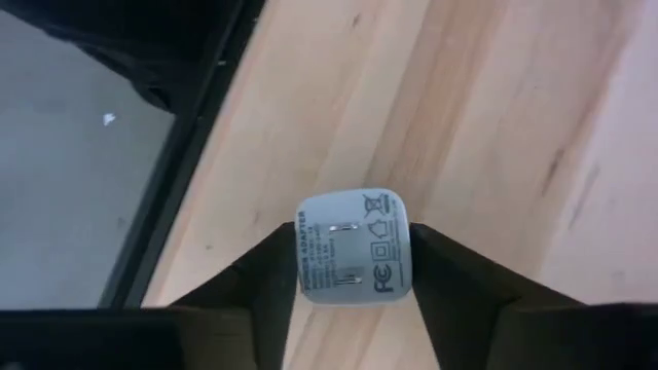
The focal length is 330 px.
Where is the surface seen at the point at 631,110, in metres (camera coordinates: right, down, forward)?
(0.105, -0.025, 0.114)

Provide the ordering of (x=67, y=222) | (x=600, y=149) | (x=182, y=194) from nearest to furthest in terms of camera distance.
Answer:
(x=600, y=149), (x=182, y=194), (x=67, y=222)

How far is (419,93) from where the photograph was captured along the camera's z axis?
0.423ft

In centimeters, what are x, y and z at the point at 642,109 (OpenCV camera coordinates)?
(10.7, -2.5, 11.3)

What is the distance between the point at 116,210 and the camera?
757 millimetres

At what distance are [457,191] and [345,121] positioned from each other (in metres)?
0.050

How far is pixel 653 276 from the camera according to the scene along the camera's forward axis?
4.26 inches

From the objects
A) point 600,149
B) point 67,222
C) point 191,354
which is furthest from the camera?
point 67,222

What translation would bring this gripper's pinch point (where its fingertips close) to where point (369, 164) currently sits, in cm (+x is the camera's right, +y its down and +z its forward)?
(0.6, -2.6, 2.2)

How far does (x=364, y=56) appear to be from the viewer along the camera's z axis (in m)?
0.135

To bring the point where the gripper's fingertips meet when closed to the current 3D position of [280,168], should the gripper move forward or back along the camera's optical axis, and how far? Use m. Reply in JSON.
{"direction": "forward", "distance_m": 0.029}

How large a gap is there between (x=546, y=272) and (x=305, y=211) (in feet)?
0.286

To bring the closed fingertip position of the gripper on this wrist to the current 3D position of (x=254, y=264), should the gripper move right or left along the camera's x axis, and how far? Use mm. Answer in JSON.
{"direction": "left", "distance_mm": 27}

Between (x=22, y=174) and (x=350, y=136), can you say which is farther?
(x=22, y=174)

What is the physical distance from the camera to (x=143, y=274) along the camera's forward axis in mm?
146

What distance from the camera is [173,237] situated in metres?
0.145

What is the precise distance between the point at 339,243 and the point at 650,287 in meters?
0.105

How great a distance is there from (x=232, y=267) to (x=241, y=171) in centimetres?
7.4

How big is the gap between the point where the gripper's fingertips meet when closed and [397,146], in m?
0.042

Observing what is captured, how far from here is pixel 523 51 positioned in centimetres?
12.3

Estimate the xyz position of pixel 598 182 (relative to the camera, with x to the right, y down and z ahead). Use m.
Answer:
(0.093, 0.000, 0.114)

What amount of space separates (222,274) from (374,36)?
110 millimetres

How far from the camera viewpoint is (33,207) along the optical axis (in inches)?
31.72

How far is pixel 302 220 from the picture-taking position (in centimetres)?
9.5

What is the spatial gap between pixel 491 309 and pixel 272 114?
109mm

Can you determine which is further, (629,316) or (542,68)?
(542,68)

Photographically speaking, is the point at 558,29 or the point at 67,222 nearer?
the point at 558,29
